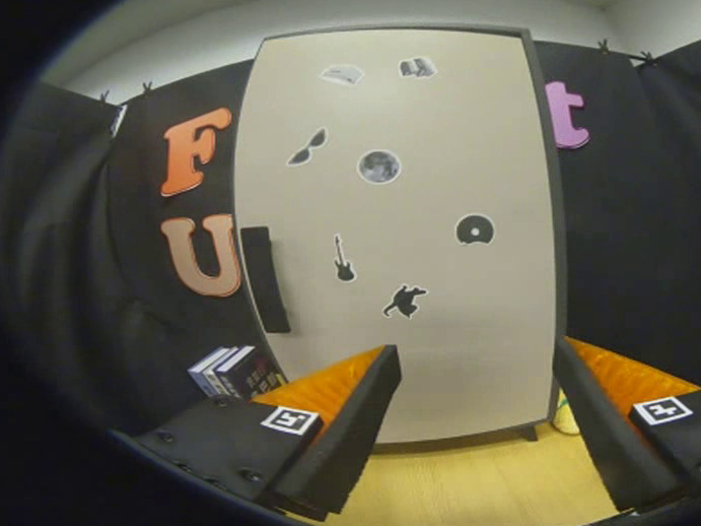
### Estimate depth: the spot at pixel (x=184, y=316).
Around 1122 mm

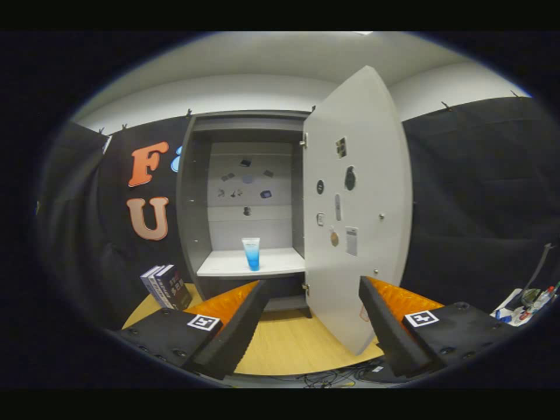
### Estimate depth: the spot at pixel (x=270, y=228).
Around 960 mm

